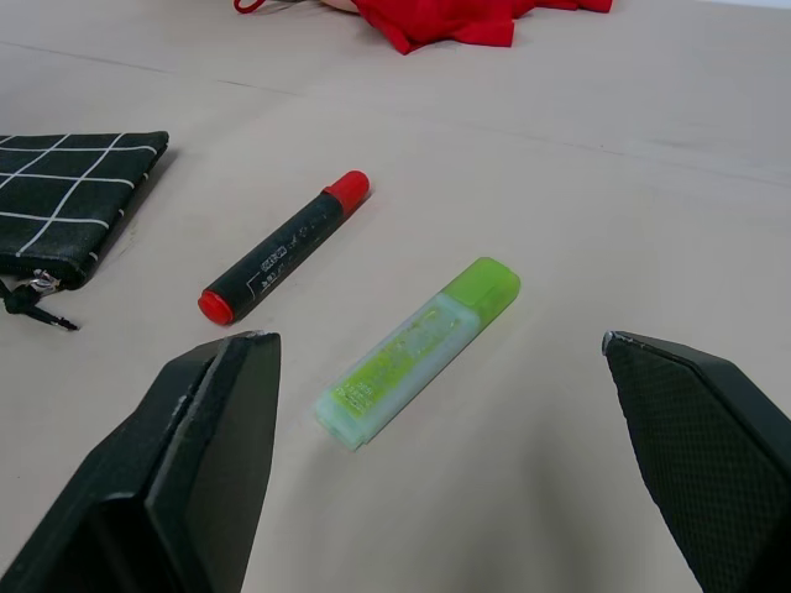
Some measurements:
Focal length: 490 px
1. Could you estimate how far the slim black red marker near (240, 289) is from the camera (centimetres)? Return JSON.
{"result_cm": 19.9}
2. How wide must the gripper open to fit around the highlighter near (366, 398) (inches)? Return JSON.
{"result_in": 0.9}
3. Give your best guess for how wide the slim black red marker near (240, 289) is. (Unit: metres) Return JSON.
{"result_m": 0.017}
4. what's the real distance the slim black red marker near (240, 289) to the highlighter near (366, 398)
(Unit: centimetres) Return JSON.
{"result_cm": 7.3}
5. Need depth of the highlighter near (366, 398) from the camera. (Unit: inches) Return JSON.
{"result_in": 6.5}
